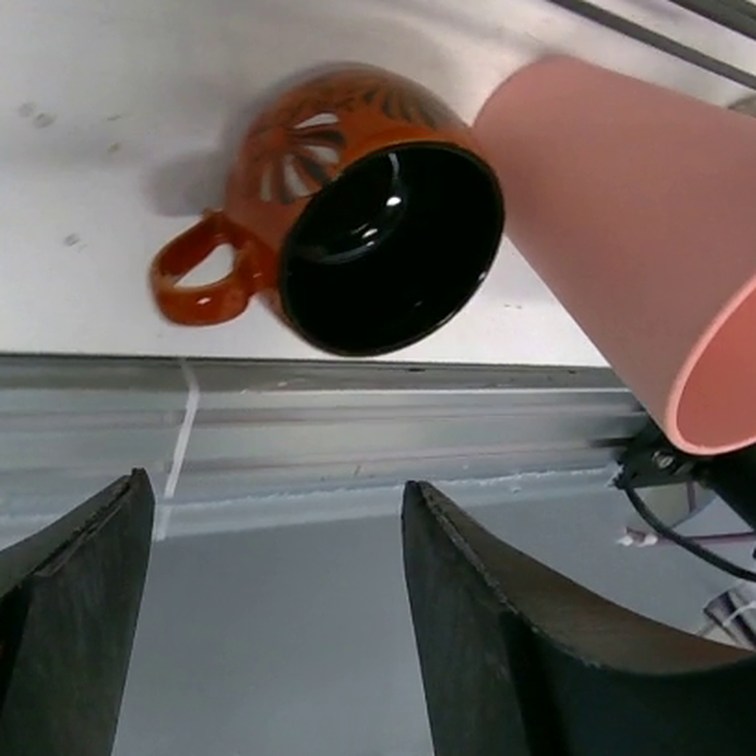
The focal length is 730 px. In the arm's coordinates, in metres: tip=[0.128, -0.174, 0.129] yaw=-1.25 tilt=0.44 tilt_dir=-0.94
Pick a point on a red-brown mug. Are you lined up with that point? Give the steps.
Red-brown mug: pixel (363, 215)
Where the gripper would land: (173, 297)
Error right in the picture ≈ 0.074 m
Error up in the picture ≈ -0.006 m (measured in the arm's xy plane; from this camera angle, the point appears above the landing spot)
Picture right, in the arm's axes = (cos(yaw), sin(yaw)) = (cos(-1.25), sin(-1.25)) = (0.315, -0.949)
Picture up, in the arm's axes = (-sin(yaw), cos(yaw)) = (0.949, 0.315)
Move = error right × picture right + error up × picture up = 0.074 × (0.315, -0.949) + (-0.006) × (0.949, 0.315) = (0.018, -0.072) m
Goal = tip + move = (0.128, -0.174) + (0.018, -0.072) = (0.146, -0.246) m
Distance to move = √(0.018² + (-0.072)²) = 0.074 m
Lined up (within 0.02 m)? 0.074 ≥ 0.02, so no
